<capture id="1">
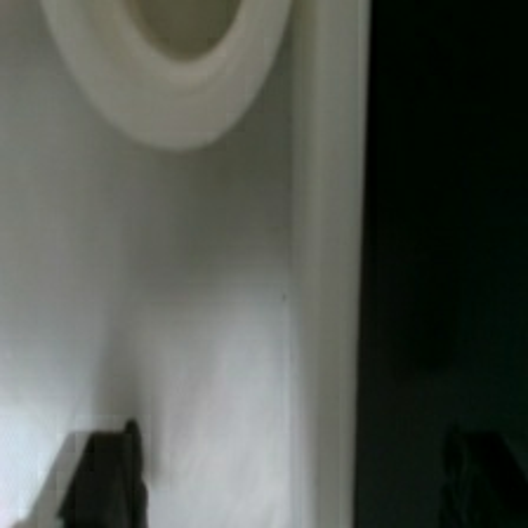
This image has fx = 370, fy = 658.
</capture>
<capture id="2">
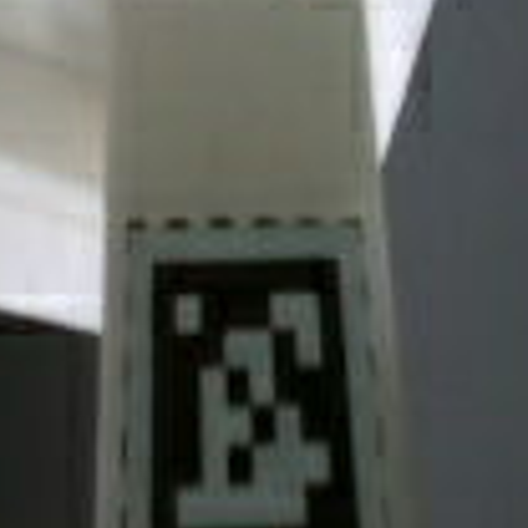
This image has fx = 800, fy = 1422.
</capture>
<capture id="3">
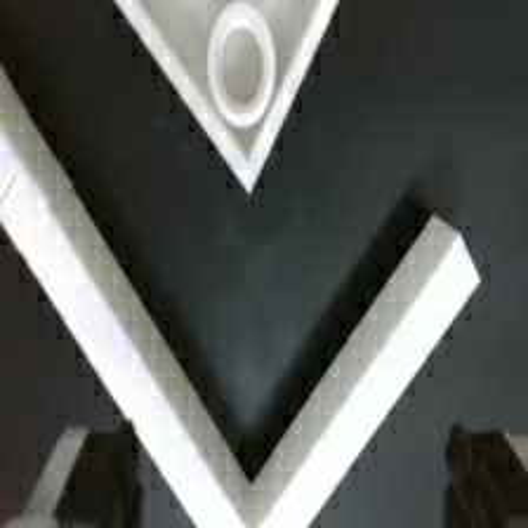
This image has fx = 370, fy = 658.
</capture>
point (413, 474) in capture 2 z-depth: 29 cm
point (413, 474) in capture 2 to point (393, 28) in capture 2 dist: 13 cm
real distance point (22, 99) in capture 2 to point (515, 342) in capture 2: 16 cm
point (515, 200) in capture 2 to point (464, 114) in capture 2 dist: 3 cm
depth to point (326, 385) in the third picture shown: 23 cm
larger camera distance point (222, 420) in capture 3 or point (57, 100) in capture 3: point (222, 420) in capture 3
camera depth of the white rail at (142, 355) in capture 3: 20 cm
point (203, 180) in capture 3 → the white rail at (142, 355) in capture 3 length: 6 cm
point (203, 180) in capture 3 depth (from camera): 21 cm
